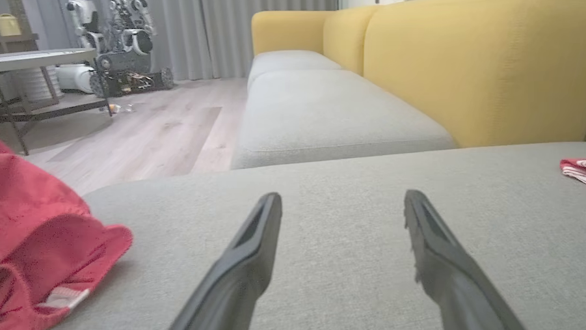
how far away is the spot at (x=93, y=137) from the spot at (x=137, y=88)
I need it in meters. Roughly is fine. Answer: Around 1.32 meters
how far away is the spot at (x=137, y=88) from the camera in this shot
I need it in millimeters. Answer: Around 3168 millimeters
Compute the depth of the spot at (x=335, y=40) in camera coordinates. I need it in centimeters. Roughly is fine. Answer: Around 225 centimeters
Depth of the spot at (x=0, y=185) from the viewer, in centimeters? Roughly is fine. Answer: Around 30 centimeters
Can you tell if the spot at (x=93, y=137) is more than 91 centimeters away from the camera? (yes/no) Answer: Yes
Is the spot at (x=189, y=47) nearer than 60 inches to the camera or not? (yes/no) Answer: No
